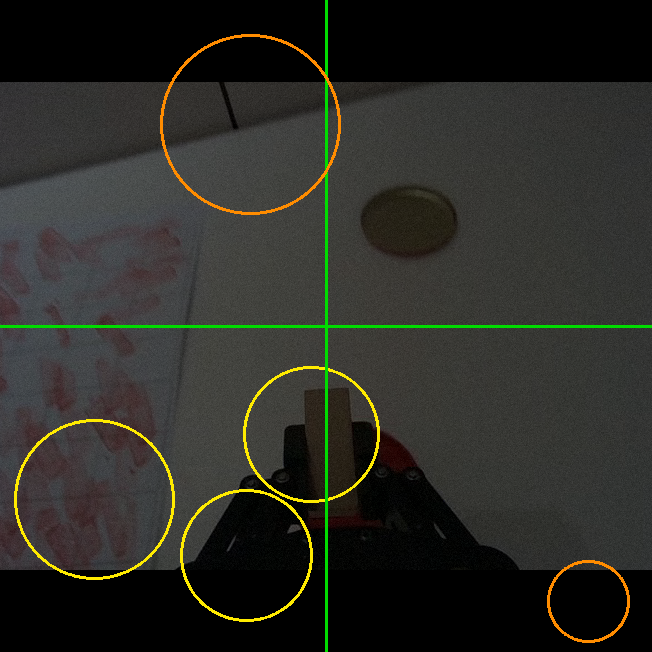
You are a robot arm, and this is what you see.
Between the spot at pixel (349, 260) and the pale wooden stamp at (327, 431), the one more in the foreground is the pale wooden stamp at (327, 431).
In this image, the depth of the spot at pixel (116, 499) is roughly 0.226 meters.
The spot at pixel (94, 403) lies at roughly 0.257 meters from the camera.
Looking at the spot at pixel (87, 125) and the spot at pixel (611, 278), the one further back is the spot at pixel (87, 125).
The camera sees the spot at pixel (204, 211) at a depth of 0.336 meters.
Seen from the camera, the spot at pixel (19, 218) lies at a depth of 0.359 meters.
